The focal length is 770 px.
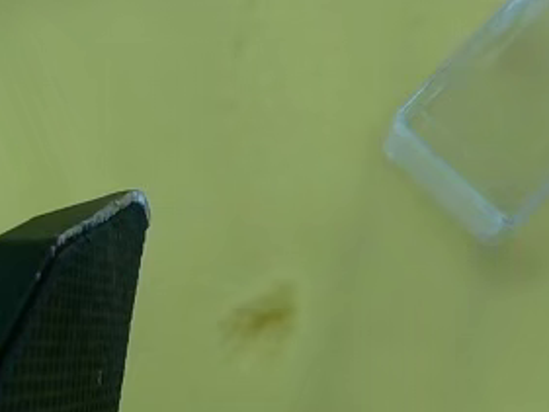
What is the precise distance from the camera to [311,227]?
15.9cm

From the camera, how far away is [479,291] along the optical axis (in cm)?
15.1

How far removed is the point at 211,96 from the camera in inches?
6.63

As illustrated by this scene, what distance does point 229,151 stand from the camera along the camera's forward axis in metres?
0.165

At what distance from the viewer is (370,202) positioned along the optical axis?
159mm

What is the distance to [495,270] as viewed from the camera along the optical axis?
151mm

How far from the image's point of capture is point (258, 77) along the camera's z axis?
0.168 m

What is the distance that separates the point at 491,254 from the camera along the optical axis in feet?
0.499

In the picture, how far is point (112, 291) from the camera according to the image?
9.2cm

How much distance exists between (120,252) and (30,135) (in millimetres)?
85

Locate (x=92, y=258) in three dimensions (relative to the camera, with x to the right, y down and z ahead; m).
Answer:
(-0.019, 0.006, 0.084)

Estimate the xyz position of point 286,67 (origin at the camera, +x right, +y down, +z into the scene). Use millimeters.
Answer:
(3, -30, 168)

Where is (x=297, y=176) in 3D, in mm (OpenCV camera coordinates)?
(5, -6, 162)

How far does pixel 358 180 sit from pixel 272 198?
0.018m
